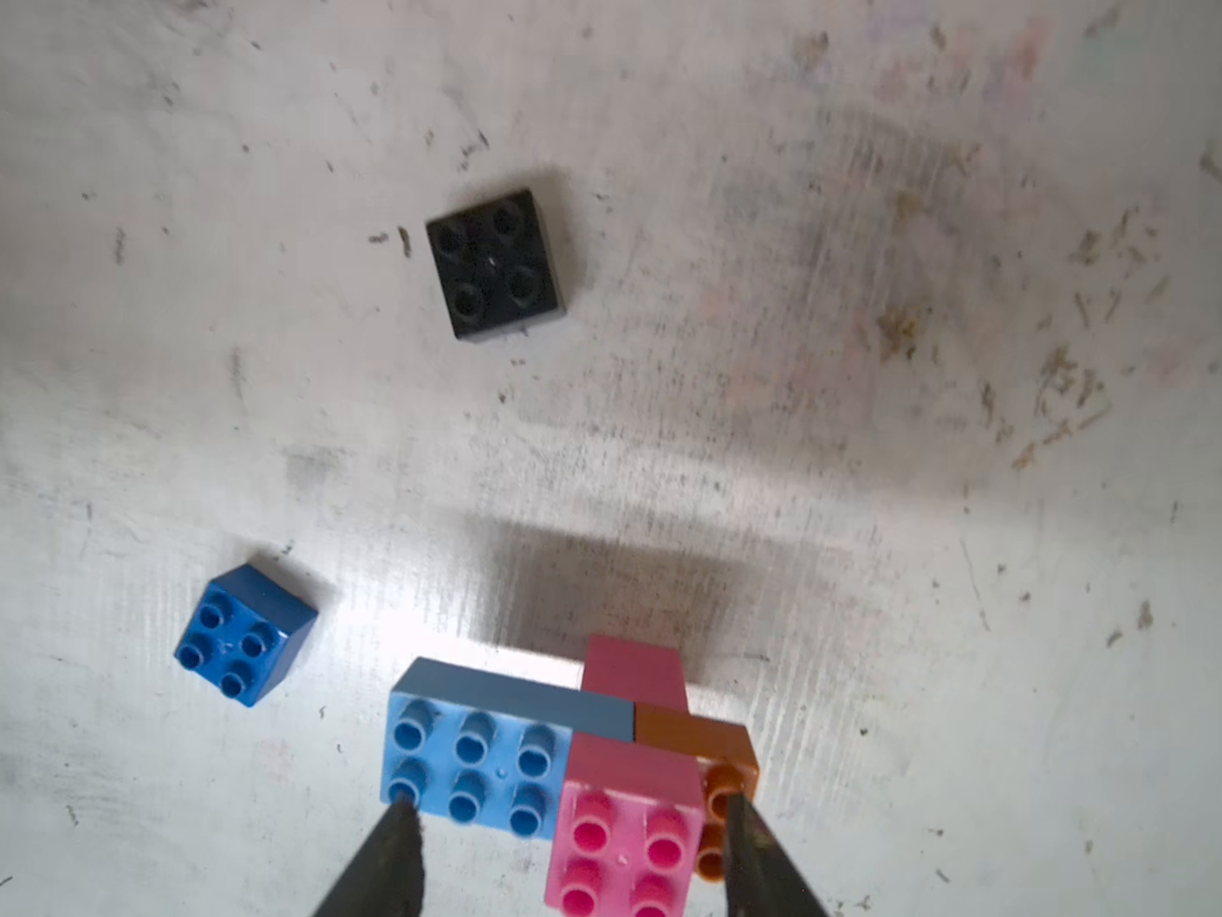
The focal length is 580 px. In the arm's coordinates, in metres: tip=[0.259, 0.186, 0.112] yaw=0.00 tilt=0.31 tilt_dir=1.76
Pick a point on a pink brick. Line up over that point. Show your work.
Pink brick: at (632, 799)
Going straight down, the gripper lands at: (597, 610)
Gap right in the picture ≈ 0.010 m
Gap up in the picture ≈ -0.013 m
Picture right, in the arm's axes = (cos(yaw), sin(yaw)) = (cos(0.00), sin(0.00)) = (1.000, 0.000)
Picture up, in the arm's axes = (-sin(yaw), cos(yaw)) = (0.000, 1.000)
Move = gap right * picture right + gap up * picture up = 0.010 * (1.000, 0.000) + (-0.013) * (0.000, 1.000) = (0.010, -0.013) m
Goal = tip + move = (0.259, 0.186) + (0.010, -0.013) = (0.269, 0.173) m
Distance to move = sqrt(0.010^2 + (-0.013)^2) = 0.016 m
Lined up before moving (within 0.02 m)? 0.016 < 0.02, so yes
